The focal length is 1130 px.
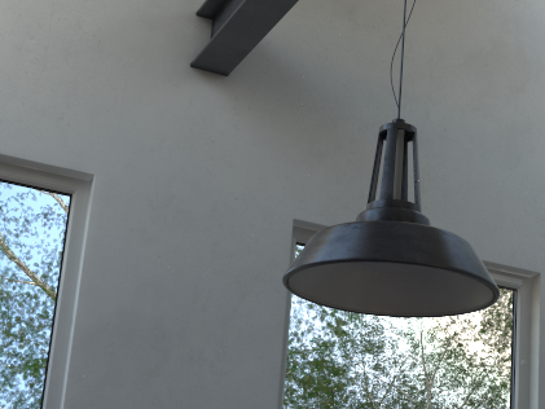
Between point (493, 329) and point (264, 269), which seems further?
point (493, 329)

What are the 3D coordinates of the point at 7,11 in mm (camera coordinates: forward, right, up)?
(3637, -851, 623)

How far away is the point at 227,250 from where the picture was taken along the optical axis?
3.71 m

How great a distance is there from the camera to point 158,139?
3.72m

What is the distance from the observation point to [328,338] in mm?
3850

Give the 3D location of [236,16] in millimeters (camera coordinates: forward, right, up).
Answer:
(3479, -107, 572)

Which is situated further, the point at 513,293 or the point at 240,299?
the point at 513,293

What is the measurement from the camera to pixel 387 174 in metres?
2.32

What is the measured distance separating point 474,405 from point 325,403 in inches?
22.6

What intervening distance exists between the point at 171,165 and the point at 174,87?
0.90 feet

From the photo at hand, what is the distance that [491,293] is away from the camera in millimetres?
2294

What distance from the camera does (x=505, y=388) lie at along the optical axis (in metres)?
4.07

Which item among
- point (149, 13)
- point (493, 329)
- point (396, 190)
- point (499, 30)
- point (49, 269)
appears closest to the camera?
point (396, 190)

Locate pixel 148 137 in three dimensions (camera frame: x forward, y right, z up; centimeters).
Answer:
(371, -41, 22)

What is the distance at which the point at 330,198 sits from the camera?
3915 mm

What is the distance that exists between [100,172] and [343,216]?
0.86 m

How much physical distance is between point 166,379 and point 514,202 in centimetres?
151

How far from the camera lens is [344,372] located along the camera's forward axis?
151 inches

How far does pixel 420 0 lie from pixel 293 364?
4.84 feet

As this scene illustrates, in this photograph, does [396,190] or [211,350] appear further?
[211,350]

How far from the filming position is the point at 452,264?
211 cm

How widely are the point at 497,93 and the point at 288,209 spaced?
102cm

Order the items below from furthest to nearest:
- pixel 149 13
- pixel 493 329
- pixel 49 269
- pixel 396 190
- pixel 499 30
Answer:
pixel 499 30 → pixel 493 329 → pixel 149 13 → pixel 49 269 → pixel 396 190
